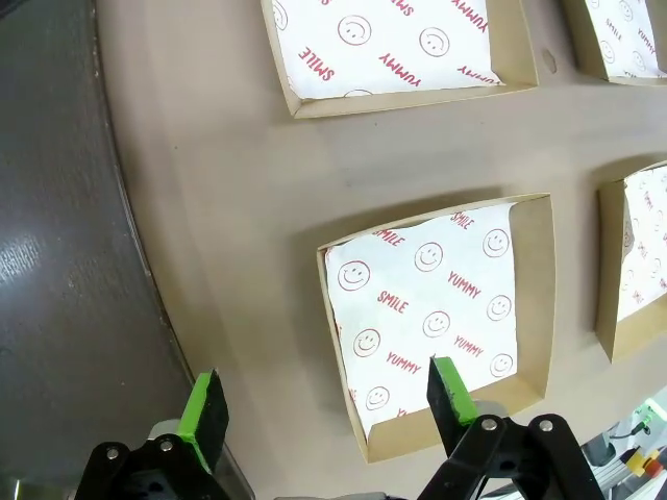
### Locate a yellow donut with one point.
no yellow donut visible

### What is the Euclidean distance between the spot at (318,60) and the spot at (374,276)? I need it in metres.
0.121 m

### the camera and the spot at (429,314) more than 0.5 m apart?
no

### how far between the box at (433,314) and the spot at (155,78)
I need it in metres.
0.207 m

